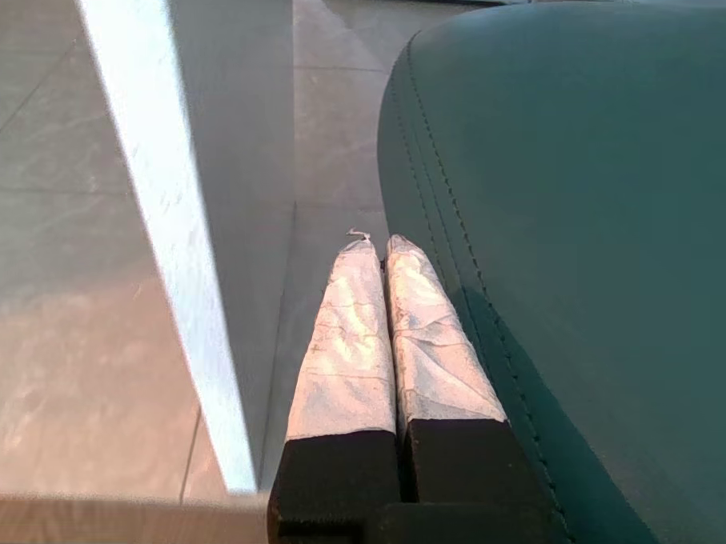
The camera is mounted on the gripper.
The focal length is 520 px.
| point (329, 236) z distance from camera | 1008 mm |
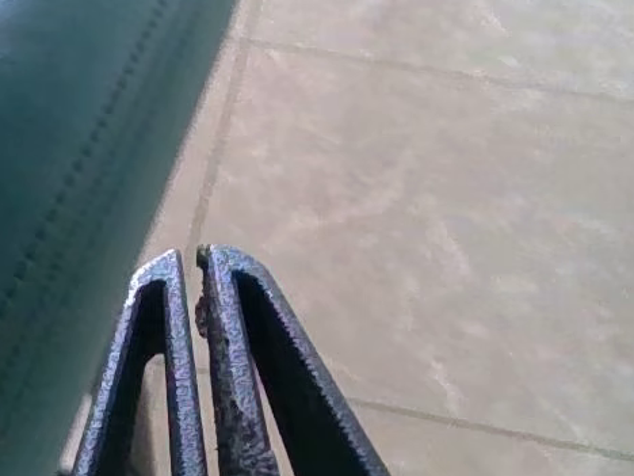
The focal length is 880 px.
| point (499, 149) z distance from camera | 1205 mm |
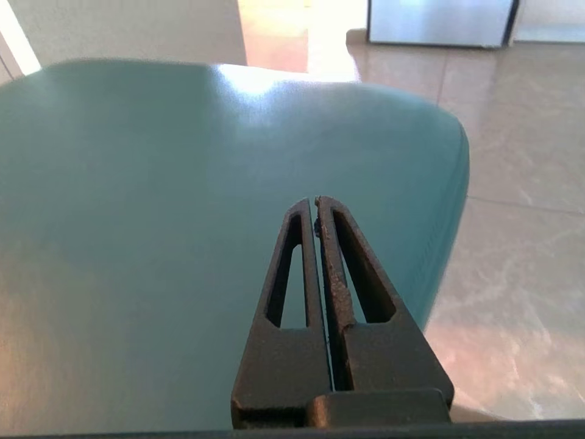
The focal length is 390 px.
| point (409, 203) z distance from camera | 202 mm |
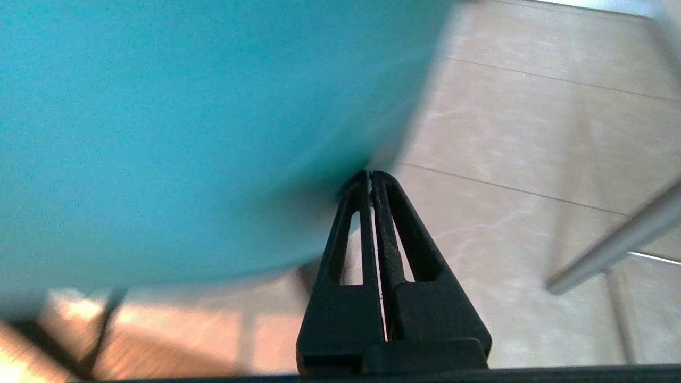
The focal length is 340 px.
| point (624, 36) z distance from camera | 1456 mm |
